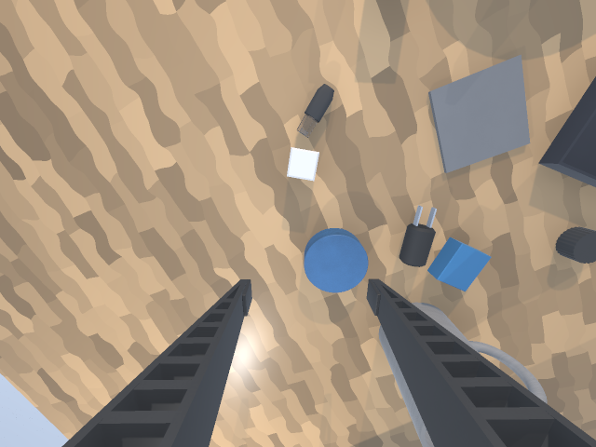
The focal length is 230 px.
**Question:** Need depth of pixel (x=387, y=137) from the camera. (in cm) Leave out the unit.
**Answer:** 20.1

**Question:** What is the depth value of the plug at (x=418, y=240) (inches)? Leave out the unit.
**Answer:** 8.0

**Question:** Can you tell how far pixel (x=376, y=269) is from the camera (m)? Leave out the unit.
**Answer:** 0.237

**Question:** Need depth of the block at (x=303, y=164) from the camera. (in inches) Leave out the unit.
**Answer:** 7.4

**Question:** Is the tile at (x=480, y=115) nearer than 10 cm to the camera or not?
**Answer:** No

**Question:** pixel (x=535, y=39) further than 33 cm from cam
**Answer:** No

